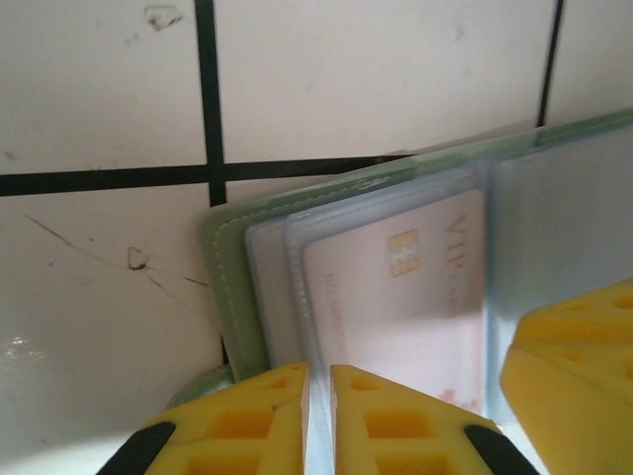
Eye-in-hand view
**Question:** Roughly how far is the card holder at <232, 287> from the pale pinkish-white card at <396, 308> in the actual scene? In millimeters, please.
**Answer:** Roughly 45 mm.

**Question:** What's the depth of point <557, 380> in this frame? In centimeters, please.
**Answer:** About 8.0 cm from the camera.

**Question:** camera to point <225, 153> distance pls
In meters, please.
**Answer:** It's 0.085 m away.

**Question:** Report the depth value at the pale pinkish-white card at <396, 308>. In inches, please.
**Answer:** 4.2 in.

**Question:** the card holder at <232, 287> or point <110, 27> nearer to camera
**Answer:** It looks like point <110, 27> is nearer.

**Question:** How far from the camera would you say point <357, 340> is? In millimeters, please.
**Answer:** Looks like 105 mm.

